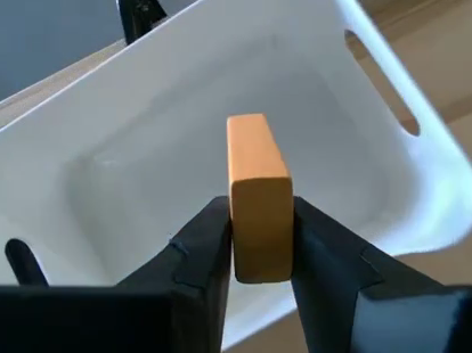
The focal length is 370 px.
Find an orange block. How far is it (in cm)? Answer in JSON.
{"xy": [259, 196], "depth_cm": 8.9}
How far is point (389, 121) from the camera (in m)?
0.222
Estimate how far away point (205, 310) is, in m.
0.060
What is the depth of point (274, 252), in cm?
9.2
